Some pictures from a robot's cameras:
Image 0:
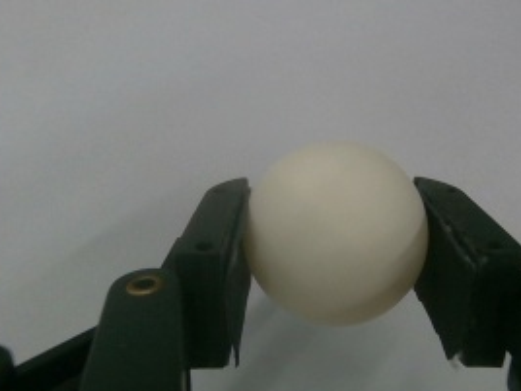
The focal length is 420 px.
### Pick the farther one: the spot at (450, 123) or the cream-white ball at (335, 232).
the spot at (450, 123)

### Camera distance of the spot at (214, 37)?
20.7 centimeters

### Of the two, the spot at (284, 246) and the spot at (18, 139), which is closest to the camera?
the spot at (284, 246)

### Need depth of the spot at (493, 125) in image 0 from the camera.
19.5 centimeters

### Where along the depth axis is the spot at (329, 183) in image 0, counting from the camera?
7.0 centimeters

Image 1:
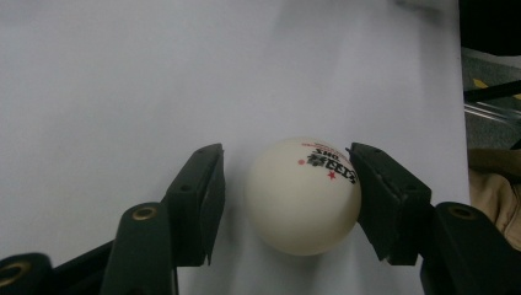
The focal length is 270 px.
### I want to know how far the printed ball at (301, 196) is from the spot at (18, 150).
12.6 centimeters

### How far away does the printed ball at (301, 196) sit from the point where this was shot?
7.1 centimeters

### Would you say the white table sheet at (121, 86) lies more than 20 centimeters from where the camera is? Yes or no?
no

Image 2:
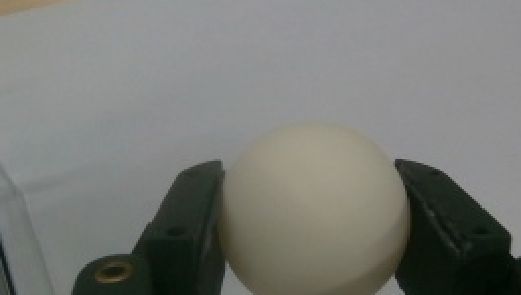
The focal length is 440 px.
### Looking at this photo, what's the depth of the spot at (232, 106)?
24.4 centimeters

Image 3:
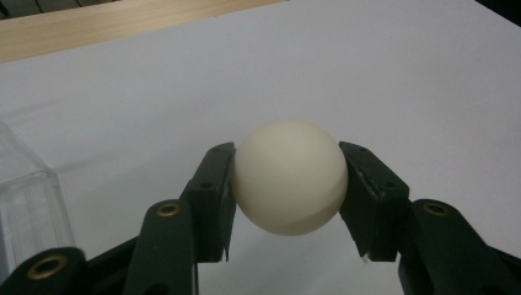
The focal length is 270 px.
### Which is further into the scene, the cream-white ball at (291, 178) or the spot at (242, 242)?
the spot at (242, 242)

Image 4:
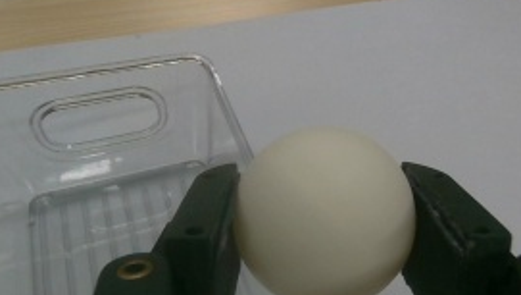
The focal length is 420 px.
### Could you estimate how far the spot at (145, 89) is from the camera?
18.8 centimeters

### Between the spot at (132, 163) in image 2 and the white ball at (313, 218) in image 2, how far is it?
16.2 centimeters

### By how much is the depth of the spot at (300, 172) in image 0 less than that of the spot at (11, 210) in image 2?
12.0 centimeters

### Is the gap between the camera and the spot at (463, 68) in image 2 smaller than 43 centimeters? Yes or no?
yes

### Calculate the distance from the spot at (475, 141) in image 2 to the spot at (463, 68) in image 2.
6.1 centimeters

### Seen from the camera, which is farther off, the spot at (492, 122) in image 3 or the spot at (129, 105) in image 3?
the spot at (492, 122) in image 3

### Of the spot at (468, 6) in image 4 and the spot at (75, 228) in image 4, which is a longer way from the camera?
the spot at (468, 6) in image 4

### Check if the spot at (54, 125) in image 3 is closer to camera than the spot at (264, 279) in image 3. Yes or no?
no

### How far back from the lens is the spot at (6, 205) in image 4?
20.9 centimeters

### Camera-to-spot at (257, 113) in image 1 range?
14.0 centimeters

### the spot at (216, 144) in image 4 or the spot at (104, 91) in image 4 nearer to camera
the spot at (104, 91) in image 4

